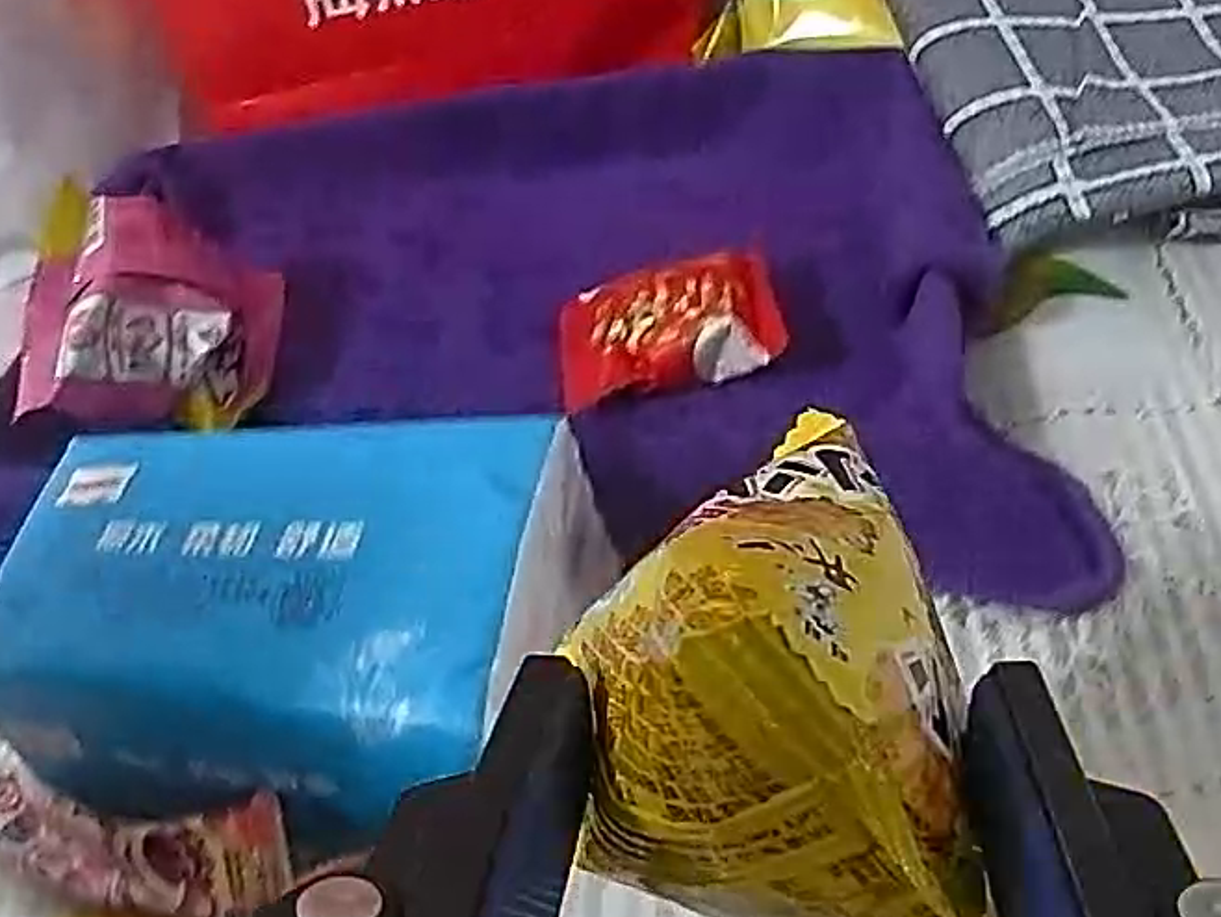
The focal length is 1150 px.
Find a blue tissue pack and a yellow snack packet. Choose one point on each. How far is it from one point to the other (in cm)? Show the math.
Blue tissue pack: at (308, 615), depth ≈ 22.5 cm
Yellow snack packet: at (772, 665), depth ≈ 9.8 cm
Gap in the image plane ≈ 10.1 cm
Depth gap = 22.5 - 9.8 = 12.7 cm
Straight-line distance = √(gap in the image plane² + depth gap²) = √(10.1² + 12.7²) = 16.2 cm
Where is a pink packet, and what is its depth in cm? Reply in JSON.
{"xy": [143, 331], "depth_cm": 32.7}
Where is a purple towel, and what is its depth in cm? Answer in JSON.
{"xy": [433, 238], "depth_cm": 42.9}
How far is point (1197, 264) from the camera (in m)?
0.37
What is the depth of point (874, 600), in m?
0.11
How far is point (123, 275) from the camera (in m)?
0.32
